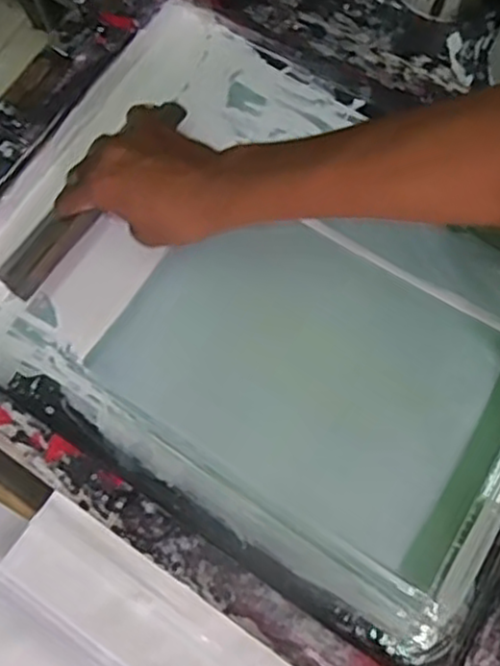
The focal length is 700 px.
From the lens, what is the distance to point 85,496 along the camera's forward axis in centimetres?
49.5

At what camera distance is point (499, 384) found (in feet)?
1.640

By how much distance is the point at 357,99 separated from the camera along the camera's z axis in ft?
1.853

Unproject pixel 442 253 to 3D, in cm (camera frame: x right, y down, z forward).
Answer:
(14.6, -6.0, 52.1)

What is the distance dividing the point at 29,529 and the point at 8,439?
0.224ft

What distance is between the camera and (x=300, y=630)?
0.455 meters

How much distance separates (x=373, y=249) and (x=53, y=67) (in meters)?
0.327

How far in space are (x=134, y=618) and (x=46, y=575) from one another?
0.067 meters

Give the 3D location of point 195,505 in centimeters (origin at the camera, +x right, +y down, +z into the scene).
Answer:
(-3.6, 11.7, 51.5)

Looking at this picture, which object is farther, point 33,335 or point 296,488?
point 33,335

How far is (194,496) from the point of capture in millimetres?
515

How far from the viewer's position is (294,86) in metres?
0.578

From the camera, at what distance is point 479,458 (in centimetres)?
49.5

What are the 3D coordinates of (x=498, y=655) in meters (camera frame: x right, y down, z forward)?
(0.147, 0.187, 0.434)

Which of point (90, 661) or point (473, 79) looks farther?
point (473, 79)

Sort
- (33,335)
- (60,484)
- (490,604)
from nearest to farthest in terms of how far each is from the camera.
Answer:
(490,604) → (60,484) → (33,335)

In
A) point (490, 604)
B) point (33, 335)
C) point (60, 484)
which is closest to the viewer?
point (490, 604)

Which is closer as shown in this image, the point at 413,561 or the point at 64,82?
the point at 413,561

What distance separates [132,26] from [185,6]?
0.056 meters

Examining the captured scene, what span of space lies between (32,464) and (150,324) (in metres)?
0.124

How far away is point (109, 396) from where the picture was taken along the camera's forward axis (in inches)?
21.24

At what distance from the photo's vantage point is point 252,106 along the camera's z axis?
1.906ft

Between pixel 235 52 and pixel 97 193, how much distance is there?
0.220 m
